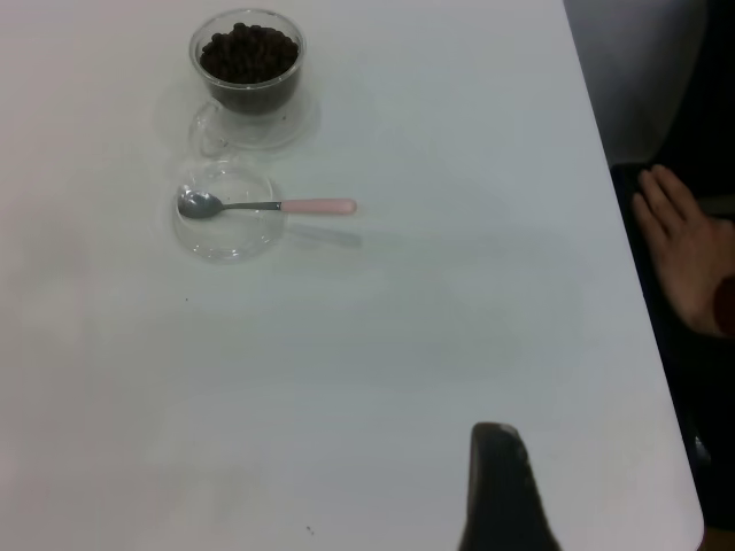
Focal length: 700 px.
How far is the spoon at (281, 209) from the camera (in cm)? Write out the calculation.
Real size: about 13.5 cm
Endpoints: (177, 203), (351, 213)
Apparent size = sqrt((351 - 177)^2 + (213 - 203)^2) = 174 px
Depth = focal length * real size / apparent size = 700 * 13.5 / 174 = 54.3 cm
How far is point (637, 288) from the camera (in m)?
0.527
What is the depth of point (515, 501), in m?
0.096
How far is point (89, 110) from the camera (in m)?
0.580
